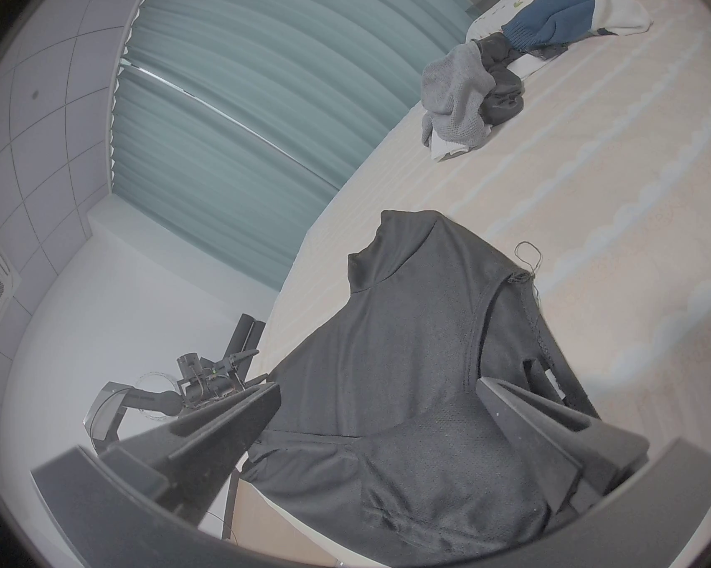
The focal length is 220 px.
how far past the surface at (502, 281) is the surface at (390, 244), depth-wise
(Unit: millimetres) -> 192 millimeters
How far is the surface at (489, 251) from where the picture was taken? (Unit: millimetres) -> 166 millimeters
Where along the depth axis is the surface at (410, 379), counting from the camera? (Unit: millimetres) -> 182 millimeters
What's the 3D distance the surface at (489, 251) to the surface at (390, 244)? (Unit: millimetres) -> 181 millimeters
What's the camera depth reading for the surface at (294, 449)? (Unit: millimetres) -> 274 millimeters
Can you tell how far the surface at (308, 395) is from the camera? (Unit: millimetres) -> 331 millimeters
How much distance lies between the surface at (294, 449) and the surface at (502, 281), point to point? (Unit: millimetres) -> 349 millimeters
